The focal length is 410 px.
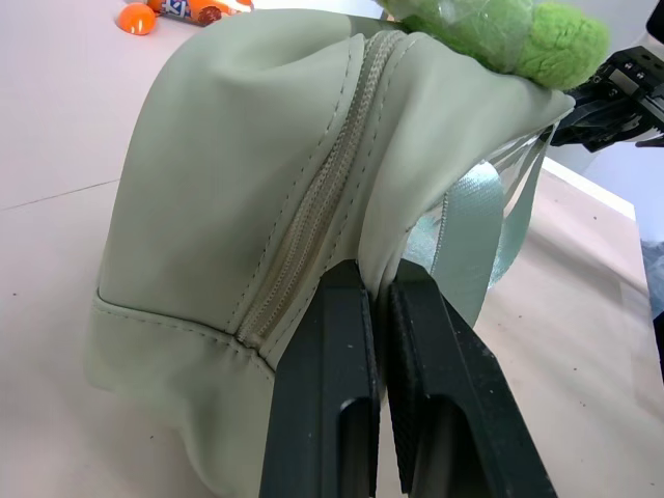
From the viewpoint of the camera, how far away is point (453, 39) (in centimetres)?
10.9

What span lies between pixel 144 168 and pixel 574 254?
18.31 inches

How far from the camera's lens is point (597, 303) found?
382mm

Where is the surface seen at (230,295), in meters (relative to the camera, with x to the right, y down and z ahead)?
(-0.028, 0.013, 0.111)

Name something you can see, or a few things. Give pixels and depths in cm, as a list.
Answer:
- zipper [312, 208]: 10.1 cm

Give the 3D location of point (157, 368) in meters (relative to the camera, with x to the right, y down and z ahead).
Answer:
(-0.053, 0.036, 0.122)

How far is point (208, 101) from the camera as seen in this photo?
99 mm

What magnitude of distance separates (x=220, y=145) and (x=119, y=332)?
0.065m

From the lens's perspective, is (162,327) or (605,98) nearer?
(162,327)

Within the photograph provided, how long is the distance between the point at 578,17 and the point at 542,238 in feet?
1.248

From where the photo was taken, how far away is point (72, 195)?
0.243m

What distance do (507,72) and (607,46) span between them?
0.031 meters

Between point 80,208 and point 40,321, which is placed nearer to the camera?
point 40,321

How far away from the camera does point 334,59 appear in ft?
0.319

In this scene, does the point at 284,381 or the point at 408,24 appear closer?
the point at 284,381

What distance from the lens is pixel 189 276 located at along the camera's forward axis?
0.362ft

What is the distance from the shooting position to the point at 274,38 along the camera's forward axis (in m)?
0.104

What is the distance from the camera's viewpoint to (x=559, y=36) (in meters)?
0.107
